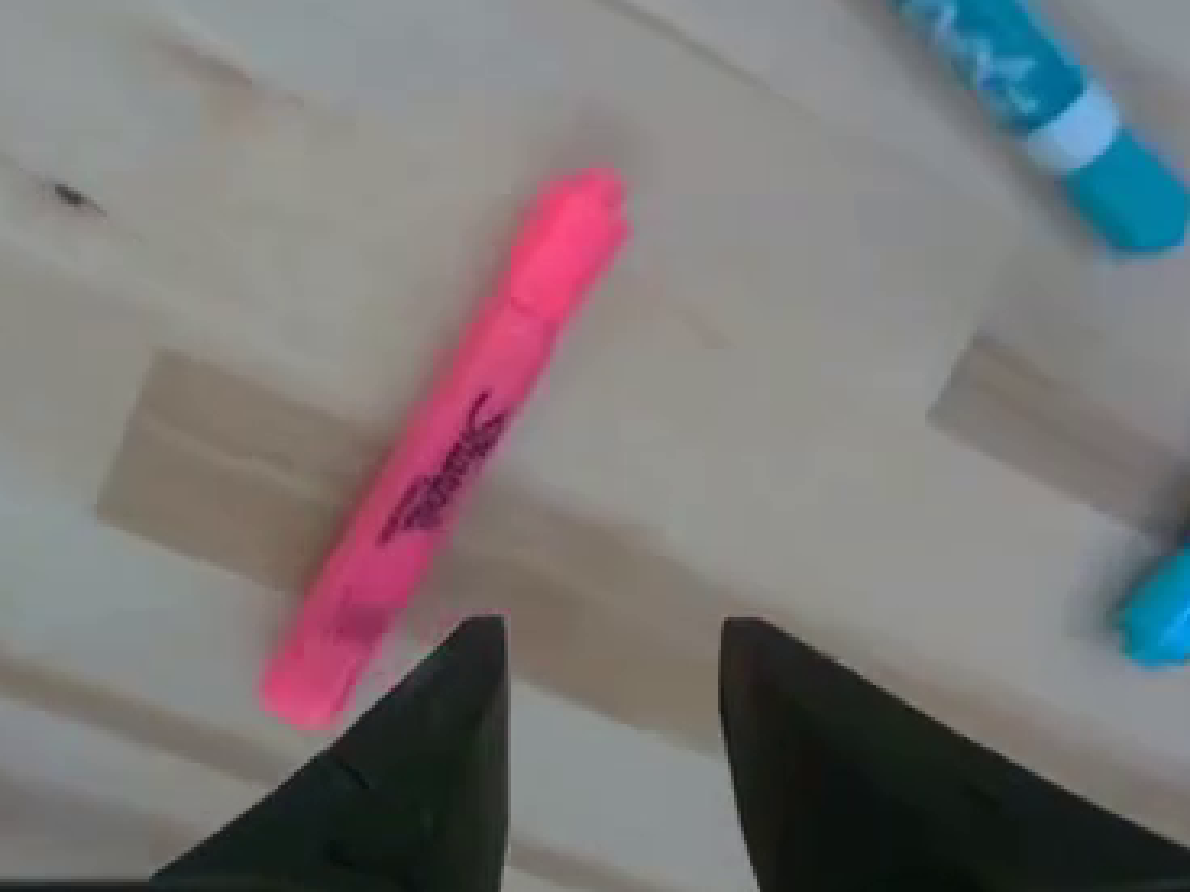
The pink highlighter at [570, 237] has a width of 1.5 cm.
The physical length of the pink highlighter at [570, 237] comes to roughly 12.3 cm.
